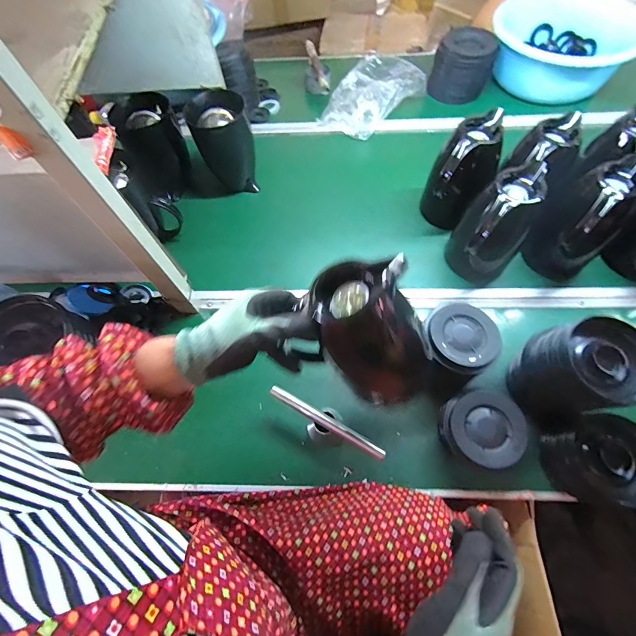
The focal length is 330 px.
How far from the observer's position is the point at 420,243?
2.444ft

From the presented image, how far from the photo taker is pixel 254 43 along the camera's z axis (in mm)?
1493

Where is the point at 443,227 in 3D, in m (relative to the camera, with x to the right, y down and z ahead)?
(0.277, -0.200, 0.725)

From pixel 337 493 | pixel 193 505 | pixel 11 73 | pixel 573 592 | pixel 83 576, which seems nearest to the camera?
pixel 83 576

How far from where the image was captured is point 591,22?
95.8 centimetres

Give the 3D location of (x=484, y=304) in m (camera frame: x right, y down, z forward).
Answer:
(0.338, -0.026, 0.664)

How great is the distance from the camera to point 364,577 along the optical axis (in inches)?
15.15

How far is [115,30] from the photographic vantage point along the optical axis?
0.686 metres

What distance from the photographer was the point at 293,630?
1.182 ft

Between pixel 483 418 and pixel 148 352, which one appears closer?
pixel 148 352

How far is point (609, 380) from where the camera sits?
460mm

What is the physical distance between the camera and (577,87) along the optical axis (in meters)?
0.902

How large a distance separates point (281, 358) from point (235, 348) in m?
0.080

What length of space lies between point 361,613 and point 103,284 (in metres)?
0.693

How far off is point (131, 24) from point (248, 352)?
79.9cm

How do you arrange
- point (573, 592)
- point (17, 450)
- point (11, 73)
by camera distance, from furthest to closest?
point (573, 592) → point (11, 73) → point (17, 450)

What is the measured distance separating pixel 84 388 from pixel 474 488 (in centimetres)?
54.7

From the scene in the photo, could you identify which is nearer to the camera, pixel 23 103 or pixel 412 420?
pixel 23 103

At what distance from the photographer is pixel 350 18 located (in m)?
1.355

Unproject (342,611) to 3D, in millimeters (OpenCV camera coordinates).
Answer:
(29, 344, 384)

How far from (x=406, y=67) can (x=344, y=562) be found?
1.132 m

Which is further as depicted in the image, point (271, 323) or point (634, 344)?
point (634, 344)

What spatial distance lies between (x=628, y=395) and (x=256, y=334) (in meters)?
0.506
